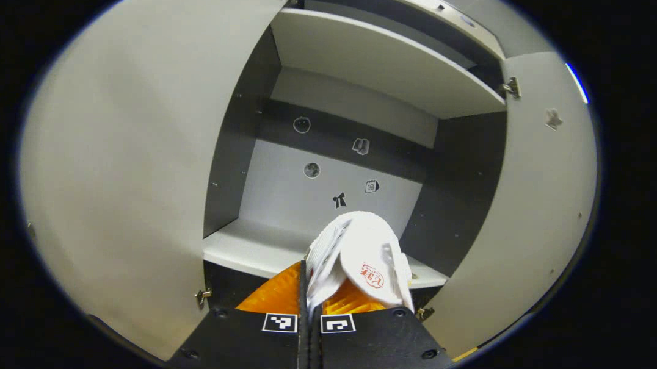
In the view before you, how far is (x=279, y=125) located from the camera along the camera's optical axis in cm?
42.6

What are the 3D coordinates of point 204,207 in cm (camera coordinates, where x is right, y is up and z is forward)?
(-16.7, -3.7, 22.6)

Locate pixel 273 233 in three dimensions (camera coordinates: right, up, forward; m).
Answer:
(-0.128, -0.131, 0.430)

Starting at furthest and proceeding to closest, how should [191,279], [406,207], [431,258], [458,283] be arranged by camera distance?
[406,207], [431,258], [458,283], [191,279]

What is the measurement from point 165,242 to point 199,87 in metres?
0.178

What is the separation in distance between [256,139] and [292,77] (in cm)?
19.4

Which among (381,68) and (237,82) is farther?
(381,68)

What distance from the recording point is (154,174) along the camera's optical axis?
11.2cm

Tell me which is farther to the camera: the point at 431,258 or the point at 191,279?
the point at 431,258

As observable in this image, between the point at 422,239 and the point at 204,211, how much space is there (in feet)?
1.608

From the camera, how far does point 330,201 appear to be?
1.626 feet

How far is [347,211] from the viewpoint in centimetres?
51.0

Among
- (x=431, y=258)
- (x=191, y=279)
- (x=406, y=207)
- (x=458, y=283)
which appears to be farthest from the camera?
(x=406, y=207)

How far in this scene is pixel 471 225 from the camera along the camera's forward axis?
1.021 ft

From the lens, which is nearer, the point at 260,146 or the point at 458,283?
the point at 458,283

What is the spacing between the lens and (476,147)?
1.112ft

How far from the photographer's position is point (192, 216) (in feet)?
0.637

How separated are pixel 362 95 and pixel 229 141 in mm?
354

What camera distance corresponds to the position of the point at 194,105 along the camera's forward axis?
138 millimetres

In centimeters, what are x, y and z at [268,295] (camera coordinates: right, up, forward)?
(-3.2, -7.2, 9.0)

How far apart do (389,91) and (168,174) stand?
50.3cm

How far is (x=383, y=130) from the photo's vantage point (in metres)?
0.477

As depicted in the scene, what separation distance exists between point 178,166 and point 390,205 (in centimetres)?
50.9
